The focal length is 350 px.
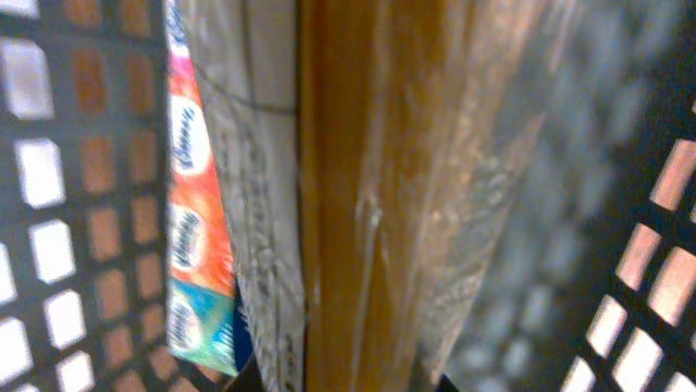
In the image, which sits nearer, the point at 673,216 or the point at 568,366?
the point at 673,216

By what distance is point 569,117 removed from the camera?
167 millimetres

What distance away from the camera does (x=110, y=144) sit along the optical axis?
0.167 m

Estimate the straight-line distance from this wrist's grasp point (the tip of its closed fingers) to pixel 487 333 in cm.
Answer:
14.3

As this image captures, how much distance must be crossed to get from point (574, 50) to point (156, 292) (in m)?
0.256

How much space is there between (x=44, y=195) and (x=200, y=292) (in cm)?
8.3

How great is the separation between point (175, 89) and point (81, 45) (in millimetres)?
39

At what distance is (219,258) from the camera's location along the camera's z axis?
0.180m

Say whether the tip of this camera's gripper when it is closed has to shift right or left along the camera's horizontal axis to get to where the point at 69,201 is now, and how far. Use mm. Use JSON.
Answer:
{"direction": "left", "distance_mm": 127}

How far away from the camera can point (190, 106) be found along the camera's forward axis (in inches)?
6.25

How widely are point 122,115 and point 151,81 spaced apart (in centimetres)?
2.2

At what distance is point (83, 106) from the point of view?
15.3 centimetres

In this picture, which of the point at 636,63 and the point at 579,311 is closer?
the point at 636,63

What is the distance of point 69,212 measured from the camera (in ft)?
0.524

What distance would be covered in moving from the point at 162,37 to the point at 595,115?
0.210 m

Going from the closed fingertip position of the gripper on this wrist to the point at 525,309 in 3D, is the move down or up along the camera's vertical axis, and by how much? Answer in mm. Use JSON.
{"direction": "down", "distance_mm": 28}

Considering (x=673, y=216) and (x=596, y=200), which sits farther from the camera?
(x=596, y=200)

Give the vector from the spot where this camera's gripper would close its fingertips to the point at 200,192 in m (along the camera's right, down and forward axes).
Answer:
(-0.072, -0.036, 0.076)

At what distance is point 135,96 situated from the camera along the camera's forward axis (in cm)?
16.9

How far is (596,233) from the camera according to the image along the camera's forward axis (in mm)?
174

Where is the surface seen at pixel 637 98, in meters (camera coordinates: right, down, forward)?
(0.129, -0.044, 0.157)

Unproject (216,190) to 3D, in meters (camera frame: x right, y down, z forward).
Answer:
(-0.064, -0.003, 0.169)

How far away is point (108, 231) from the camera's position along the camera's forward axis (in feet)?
0.580

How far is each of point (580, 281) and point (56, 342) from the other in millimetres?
263

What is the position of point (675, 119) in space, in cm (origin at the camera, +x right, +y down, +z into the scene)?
(14.3, -3.4, 15.4)
